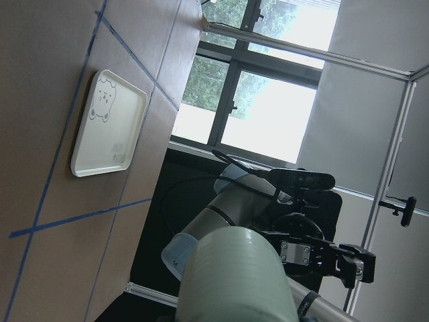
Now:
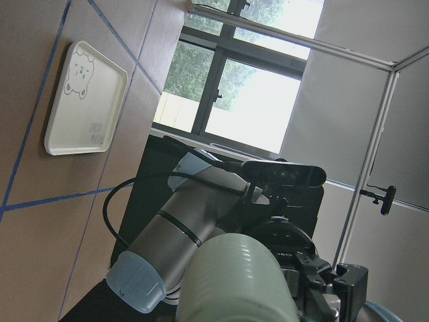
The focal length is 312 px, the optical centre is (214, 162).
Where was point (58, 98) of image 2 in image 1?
[84, 123]
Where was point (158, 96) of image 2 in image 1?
[175, 112]
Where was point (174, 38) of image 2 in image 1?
[190, 56]
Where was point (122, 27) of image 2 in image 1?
[141, 51]
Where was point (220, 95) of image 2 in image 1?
[235, 106]
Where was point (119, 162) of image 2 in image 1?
[139, 178]
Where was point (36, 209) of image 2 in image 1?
[63, 228]
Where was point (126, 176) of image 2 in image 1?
[145, 191]
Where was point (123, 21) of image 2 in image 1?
[143, 46]
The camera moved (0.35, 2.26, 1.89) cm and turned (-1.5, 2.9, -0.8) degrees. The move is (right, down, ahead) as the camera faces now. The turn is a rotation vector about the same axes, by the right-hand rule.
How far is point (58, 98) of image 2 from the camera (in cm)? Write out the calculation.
Same point in image 1: (84, 123)
Lens distortion: small
Corrected for the turn = (84, 123) rotated by (1.5, -2.9, 0.8) degrees = (65, 112)
Parallax in y = 112 − 98 = 14 px
Pixels from centre = 112 − 162 = -50 px
Depth = (focal length × move down − pixels from centre × move ahead) / parallax = (312 × 2.26 − (-50) × 1.89) / 14 = (705.12 − (-94.5)) / 14 = 799.62 / 14 = 57.1 cm
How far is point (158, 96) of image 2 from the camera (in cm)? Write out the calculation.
Same point in image 1: (175, 112)
Lens distortion: small
Corrected for the turn = (175, 112) rotated by (1.5, -2.9, 0.8) degrees = (159, 103)
Parallax in y = 103 − 96 = 7 px, too small to triangulate
Estimated depth ≈ 128.3 cm
